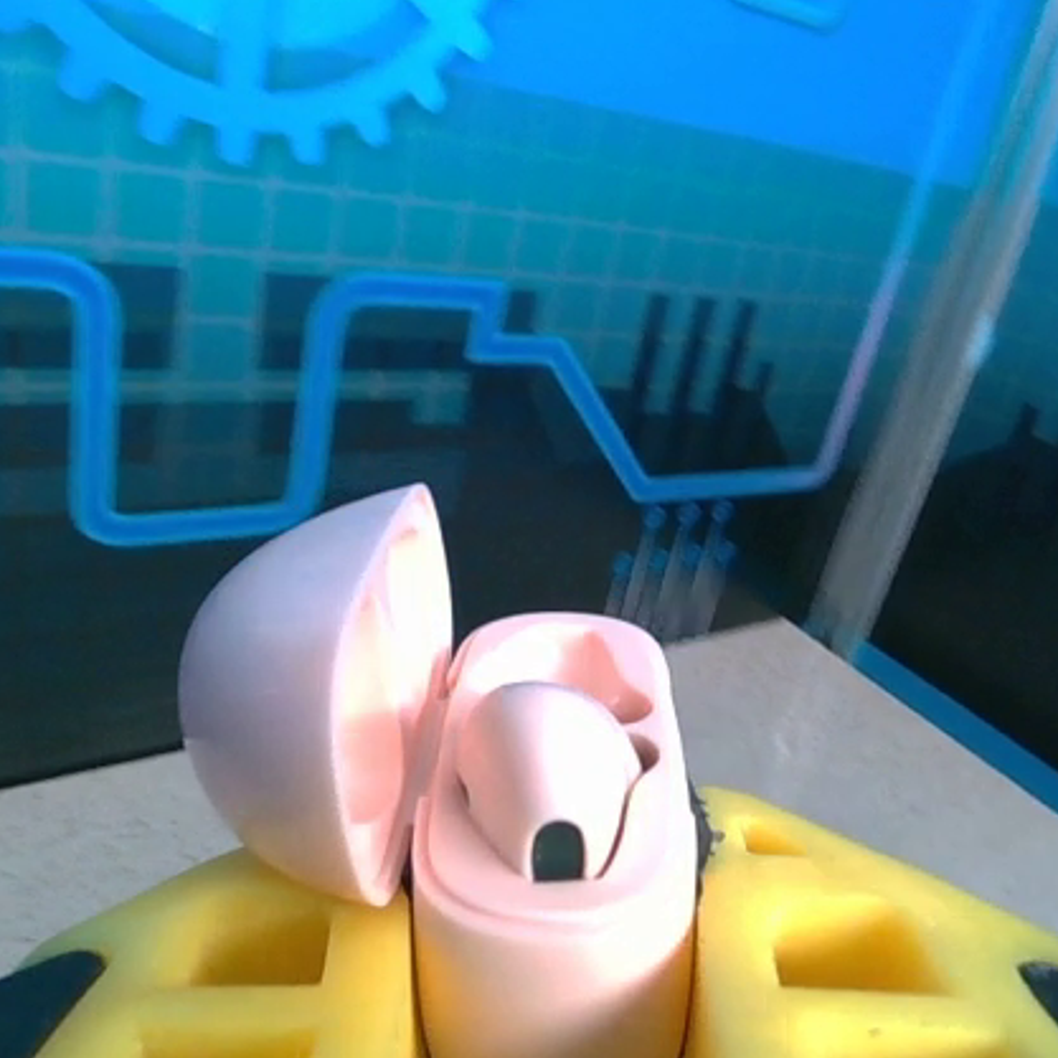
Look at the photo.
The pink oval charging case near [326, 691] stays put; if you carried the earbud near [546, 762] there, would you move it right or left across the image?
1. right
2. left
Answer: 2
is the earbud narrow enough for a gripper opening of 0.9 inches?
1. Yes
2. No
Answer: 1
